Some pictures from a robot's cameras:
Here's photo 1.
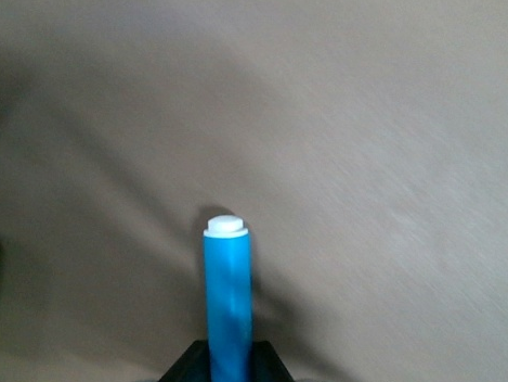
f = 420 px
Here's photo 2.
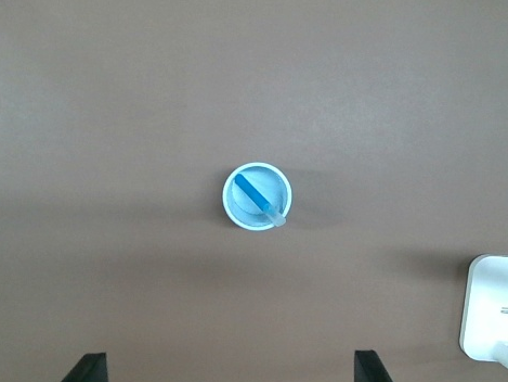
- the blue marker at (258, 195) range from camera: 59.3 centimetres
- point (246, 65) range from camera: 62.8 centimetres
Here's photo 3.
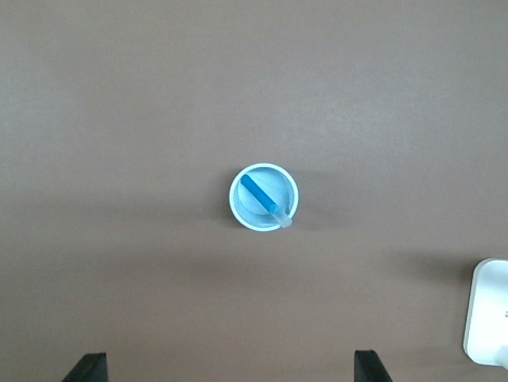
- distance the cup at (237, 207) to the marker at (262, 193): 5.4 centimetres
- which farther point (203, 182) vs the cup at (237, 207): Point (203, 182)
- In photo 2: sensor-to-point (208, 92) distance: 63.3 centimetres
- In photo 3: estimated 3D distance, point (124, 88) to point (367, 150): 37.8 centimetres
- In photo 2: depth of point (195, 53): 63.0 centimetres
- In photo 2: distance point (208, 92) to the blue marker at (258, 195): 17.6 centimetres
